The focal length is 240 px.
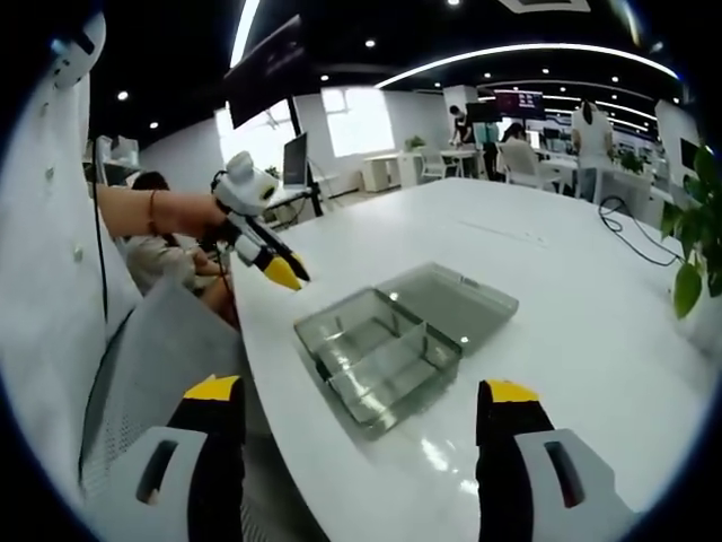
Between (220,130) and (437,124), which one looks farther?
(437,124)

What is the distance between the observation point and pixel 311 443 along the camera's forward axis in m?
0.19

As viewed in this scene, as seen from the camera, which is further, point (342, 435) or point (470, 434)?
point (342, 435)

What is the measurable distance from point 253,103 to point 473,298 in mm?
1165

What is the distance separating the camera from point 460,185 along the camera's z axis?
998mm

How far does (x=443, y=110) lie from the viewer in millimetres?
5224

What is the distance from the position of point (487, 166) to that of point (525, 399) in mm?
4153

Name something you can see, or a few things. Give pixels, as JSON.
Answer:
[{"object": "narrow band", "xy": [151, 210]}, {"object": "thin black cable", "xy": [100, 271]}]

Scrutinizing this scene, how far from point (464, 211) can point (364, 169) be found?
4558 mm

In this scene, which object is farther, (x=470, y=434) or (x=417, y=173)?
(x=417, y=173)

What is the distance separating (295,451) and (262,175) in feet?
1.07

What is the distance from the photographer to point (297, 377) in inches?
10.47

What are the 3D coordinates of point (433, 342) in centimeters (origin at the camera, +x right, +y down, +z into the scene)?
(7.5, 7.0, 23.6)

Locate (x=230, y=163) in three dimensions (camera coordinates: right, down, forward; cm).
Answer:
(-17.3, -14.8, 25.4)

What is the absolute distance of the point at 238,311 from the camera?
1.389 ft

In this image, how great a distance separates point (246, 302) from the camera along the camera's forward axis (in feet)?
1.47

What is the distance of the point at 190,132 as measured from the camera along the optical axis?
319.6 centimetres

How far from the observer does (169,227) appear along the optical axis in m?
0.25
